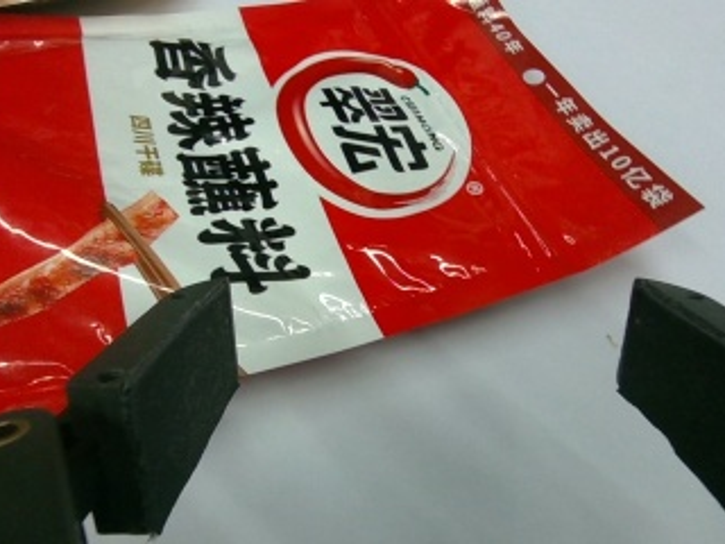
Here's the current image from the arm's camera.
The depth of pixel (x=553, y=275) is 5.5 in.
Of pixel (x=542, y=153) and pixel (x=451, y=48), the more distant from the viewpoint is pixel (x=451, y=48).
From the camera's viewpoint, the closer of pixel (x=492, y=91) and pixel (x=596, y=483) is pixel (x=596, y=483).
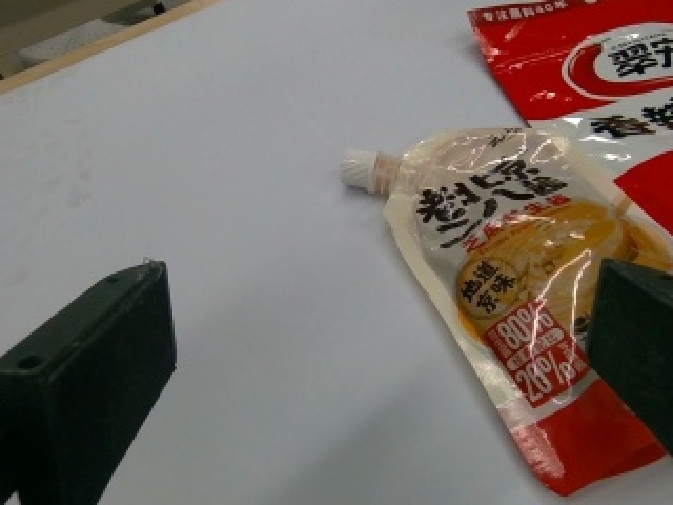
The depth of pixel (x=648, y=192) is 7.2 in.
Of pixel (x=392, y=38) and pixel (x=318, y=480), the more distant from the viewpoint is pixel (x=392, y=38).
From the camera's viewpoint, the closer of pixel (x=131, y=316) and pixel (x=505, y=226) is pixel (x=131, y=316).
